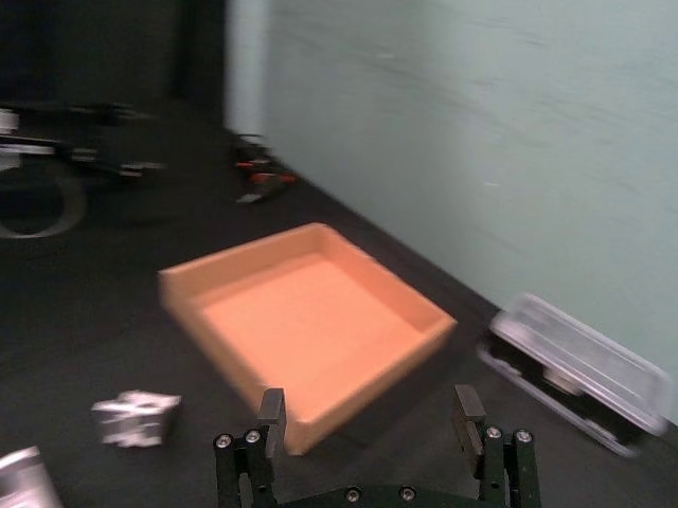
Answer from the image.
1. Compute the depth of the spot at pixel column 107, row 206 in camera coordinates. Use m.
0.514 metres.
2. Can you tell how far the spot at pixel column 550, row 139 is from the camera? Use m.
0.675 metres.
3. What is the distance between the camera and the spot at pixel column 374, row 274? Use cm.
47.7 centimetres.
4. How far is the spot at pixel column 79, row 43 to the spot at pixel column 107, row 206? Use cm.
50.7 centimetres.
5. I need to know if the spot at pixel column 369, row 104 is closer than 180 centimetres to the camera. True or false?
True.
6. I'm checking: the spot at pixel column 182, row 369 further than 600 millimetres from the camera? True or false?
False.
